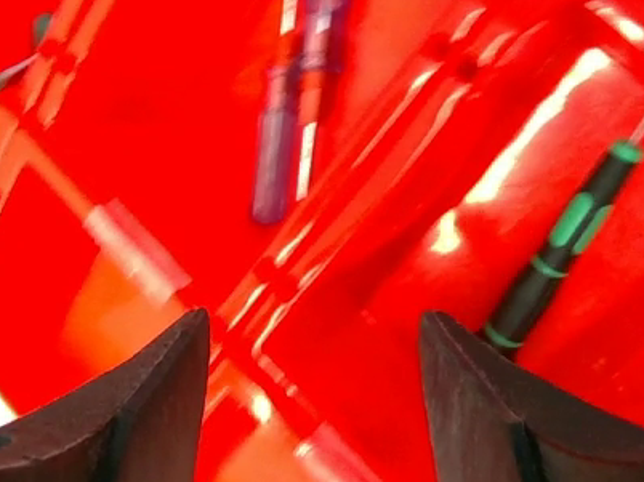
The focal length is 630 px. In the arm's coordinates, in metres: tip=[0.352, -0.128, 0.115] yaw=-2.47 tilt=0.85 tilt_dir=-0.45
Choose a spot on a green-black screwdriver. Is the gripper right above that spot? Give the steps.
Green-black screwdriver: pixel (531, 293)
Where the gripper would land: (449, 258)
Offset right in the image ≈ 0.036 m
Offset up in the image ≈ -0.008 m
Image right, in the arm's axes = (cos(yaw), sin(yaw)) = (cos(-2.47), sin(-2.47)) = (-0.783, -0.622)
Image up, in the arm's axes = (-sin(yaw), cos(yaw)) = (0.622, -0.783)
Move = offset right · image right + offset up · image up = 0.036 · (-0.783, -0.622) + (-0.008) · (0.622, -0.783) = (-0.033, -0.016) m
New position = tip + move = (0.352, -0.128) + (-0.033, -0.016) = (0.319, -0.144) m
Length of the move = √((-0.033)² + (-0.016)²) = 0.037 m
Lined up (within 0.02 m)? 0.037 ≥ 0.02, so no
